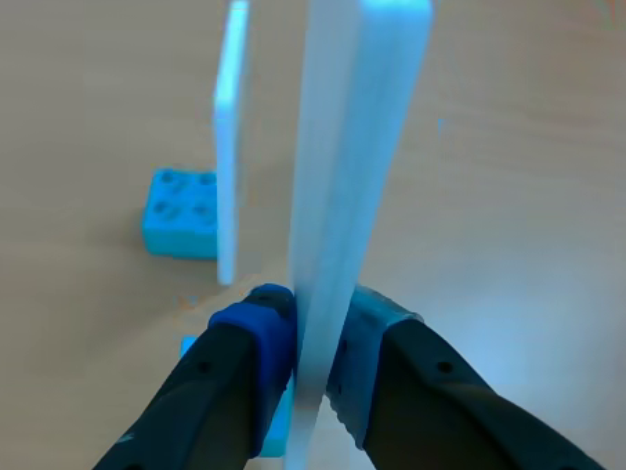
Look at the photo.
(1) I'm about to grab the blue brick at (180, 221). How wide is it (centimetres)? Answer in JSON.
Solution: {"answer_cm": 2.8}
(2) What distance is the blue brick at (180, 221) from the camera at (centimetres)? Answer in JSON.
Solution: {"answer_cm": 21.1}
